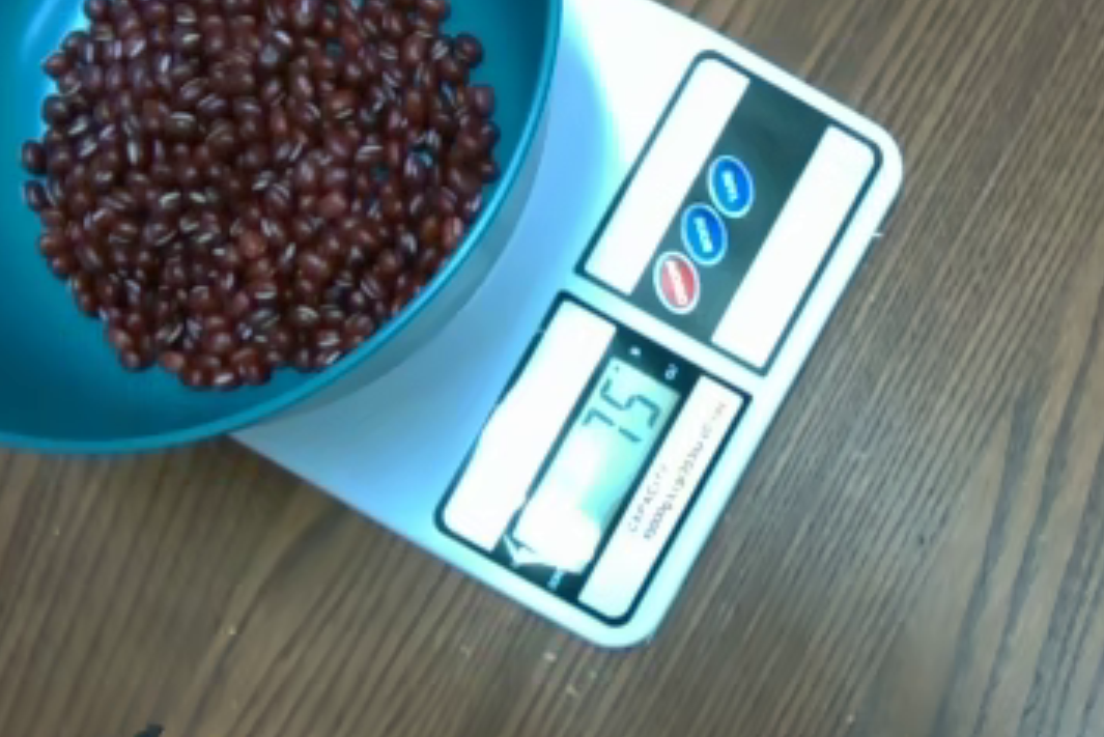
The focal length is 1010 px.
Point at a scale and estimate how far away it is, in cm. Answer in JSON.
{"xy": [542, 446], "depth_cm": 25.5}
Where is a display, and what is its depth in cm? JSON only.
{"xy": [617, 427], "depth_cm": 25.6}
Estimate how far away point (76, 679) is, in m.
0.27
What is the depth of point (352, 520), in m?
0.28
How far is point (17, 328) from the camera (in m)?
0.23
